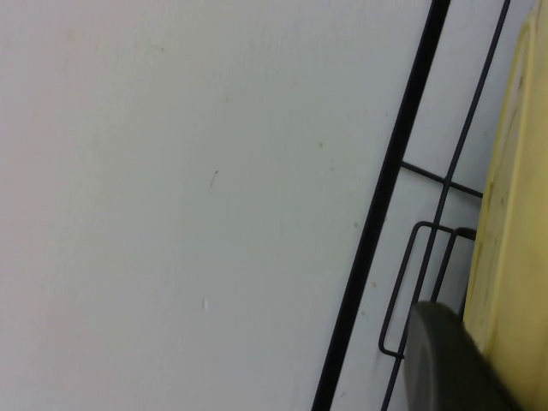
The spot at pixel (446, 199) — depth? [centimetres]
40.5
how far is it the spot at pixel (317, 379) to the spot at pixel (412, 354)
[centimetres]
27.3
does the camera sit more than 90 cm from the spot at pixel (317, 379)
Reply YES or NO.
NO.
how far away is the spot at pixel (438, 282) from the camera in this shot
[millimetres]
407
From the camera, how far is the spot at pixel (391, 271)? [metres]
0.389
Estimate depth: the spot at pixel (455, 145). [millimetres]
394
